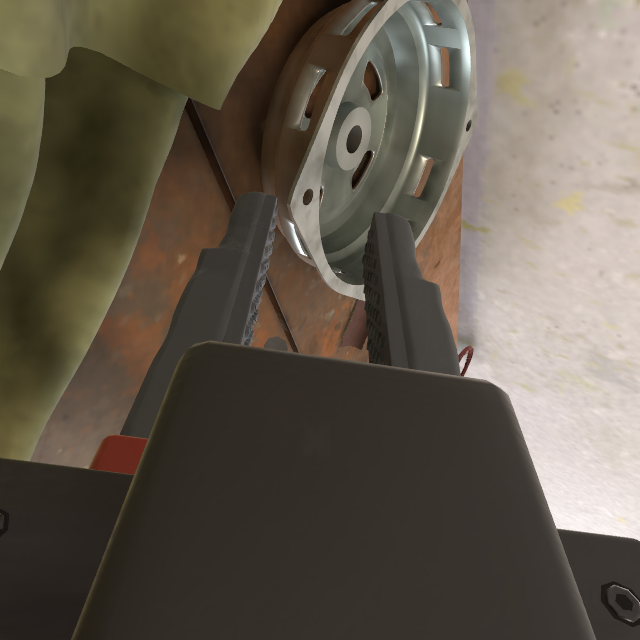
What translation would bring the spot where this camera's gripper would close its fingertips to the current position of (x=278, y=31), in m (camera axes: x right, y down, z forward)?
(-0.015, -0.074, 0.028)

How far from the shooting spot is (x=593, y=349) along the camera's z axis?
52.2cm

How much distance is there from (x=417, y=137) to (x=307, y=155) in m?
0.125

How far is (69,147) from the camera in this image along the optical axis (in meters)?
0.138

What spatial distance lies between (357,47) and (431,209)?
120 mm

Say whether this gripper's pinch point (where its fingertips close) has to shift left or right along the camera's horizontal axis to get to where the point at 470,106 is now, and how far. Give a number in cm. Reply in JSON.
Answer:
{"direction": "right", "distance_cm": 7.2}

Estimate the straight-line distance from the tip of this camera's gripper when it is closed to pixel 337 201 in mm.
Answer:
102

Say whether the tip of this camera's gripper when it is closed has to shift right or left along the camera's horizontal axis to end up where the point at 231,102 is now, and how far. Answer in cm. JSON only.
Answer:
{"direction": "left", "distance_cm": 3.1}

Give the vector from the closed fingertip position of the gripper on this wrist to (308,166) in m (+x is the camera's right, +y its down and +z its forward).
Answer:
(-0.004, -0.022, 0.013)

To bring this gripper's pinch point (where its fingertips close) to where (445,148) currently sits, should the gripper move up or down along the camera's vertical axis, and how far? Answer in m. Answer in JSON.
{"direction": "up", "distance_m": 0.058}

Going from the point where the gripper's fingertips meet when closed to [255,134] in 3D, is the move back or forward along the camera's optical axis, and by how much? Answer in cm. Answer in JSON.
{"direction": "forward", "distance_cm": 4.0}

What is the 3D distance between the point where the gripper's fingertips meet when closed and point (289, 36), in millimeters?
83

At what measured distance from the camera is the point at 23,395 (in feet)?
0.457

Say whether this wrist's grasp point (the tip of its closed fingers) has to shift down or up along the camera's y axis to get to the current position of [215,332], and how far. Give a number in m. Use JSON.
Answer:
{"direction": "down", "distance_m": 0.030}

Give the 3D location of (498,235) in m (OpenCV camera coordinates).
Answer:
(0.155, -0.073, 0.481)

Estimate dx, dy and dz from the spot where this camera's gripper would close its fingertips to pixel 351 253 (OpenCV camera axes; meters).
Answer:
(0.015, -0.005, 0.107)

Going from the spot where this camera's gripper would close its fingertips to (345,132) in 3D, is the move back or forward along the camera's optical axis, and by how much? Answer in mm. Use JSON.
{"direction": "forward", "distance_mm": 68}

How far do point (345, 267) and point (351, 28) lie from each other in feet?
0.329

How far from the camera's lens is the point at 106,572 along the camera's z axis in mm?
33

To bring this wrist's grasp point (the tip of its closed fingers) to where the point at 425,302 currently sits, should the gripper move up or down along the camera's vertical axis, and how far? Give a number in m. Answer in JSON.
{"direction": "down", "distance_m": 0.023}
